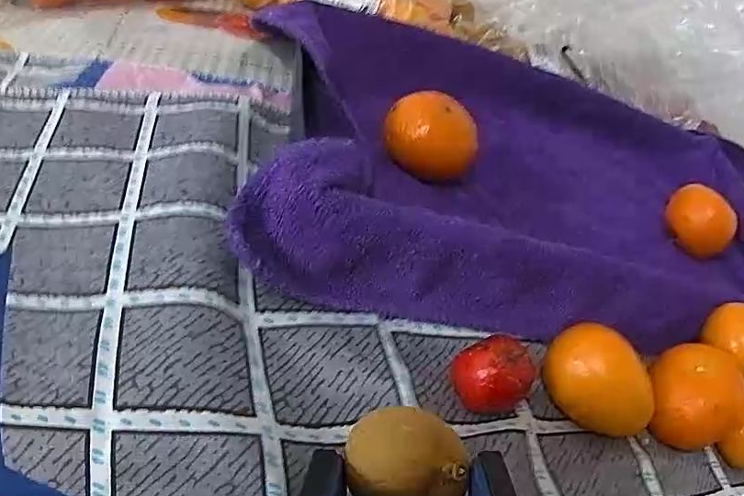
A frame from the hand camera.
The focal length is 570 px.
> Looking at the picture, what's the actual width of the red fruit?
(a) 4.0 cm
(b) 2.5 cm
(b)
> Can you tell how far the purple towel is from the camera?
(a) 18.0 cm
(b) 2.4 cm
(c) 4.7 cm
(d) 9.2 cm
(a)
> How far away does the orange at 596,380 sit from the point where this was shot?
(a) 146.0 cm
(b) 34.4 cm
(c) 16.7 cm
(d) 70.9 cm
(c)
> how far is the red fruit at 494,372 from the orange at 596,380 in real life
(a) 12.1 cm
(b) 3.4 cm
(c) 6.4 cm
(b)
